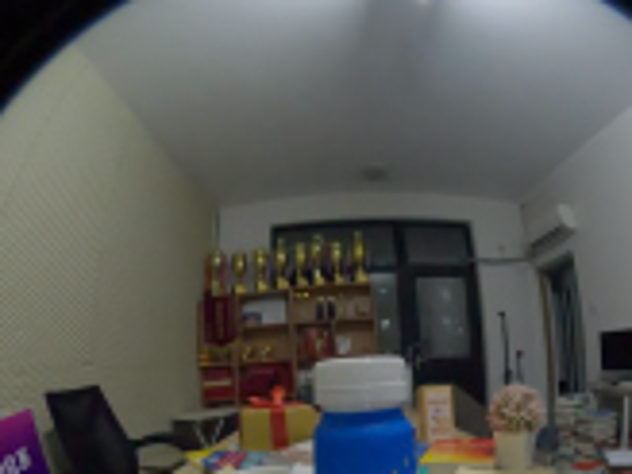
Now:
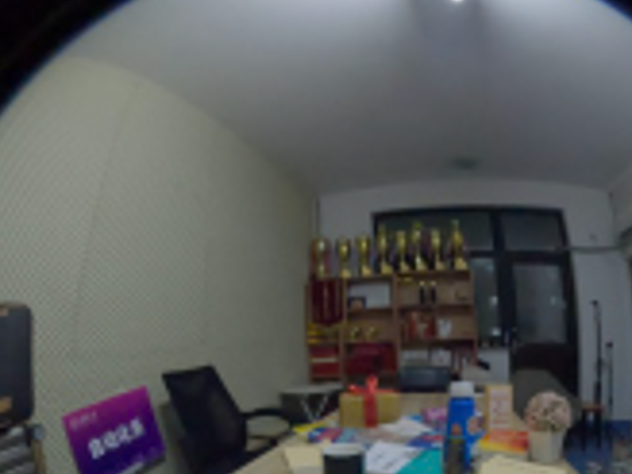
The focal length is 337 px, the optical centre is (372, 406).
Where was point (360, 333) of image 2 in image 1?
[254, 353]
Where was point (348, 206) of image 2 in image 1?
[248, 218]
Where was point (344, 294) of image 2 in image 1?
[239, 311]
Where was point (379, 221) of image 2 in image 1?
[278, 235]
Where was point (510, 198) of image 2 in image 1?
[416, 211]
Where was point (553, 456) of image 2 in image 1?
[526, 462]
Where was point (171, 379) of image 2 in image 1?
[55, 400]
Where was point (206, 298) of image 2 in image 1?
[95, 309]
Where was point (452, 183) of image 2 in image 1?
[358, 195]
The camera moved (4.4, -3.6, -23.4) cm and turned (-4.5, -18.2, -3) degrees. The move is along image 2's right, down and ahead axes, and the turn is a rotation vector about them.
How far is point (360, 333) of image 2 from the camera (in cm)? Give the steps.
In image 1: (254, 353)
Lens distortion: small
With the camera's turn undone = (254, 353) rotated by (4.5, 18.2, 3) degrees = (368, 326)
Disparity in x = 368 - 360 = 8 px, too small to triangulate
Depth by eye ≈ 359.5 cm
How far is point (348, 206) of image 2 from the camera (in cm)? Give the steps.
In image 1: (248, 218)
Lens distortion: too large to triangulate
Depth by eye ≈ 358.1 cm
